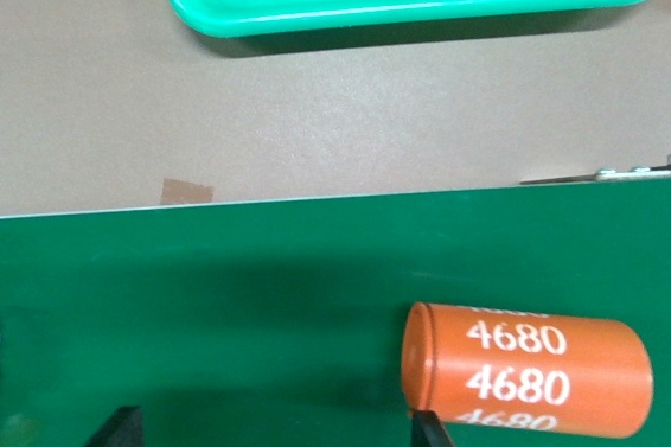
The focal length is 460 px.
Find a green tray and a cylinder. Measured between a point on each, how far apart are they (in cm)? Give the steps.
Green tray: pixel (225, 2), depth: about 24.5 cm
Cylinder: pixel (478, 365), depth: about 16.2 cm
Offset in the image plane: about 20.4 cm
Depth offset = 24.5 - 16.2 = 8.3 cm
Distance = sqrt(offset in the image plane^2 + depth offset^2) = sqrt(20.4^2 + 8.3^2) = 22.0 cm
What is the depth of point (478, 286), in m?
0.194
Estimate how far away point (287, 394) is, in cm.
20.2
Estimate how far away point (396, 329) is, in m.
0.197
